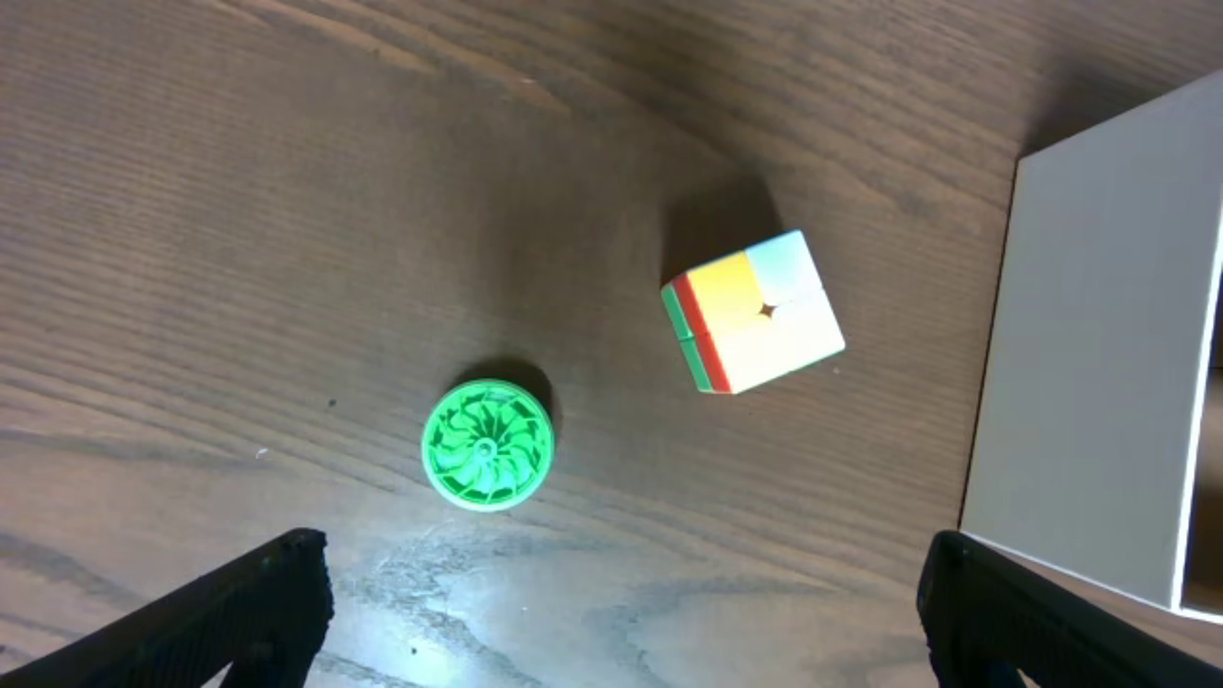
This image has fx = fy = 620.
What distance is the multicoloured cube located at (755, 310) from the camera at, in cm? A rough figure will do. Depth: 23 cm.
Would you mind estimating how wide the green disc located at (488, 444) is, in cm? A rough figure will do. Just about 5 cm.
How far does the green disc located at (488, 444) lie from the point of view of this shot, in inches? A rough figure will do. Close to 9 in.
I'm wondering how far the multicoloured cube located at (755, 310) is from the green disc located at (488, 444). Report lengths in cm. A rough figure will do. Straight line: 11 cm.
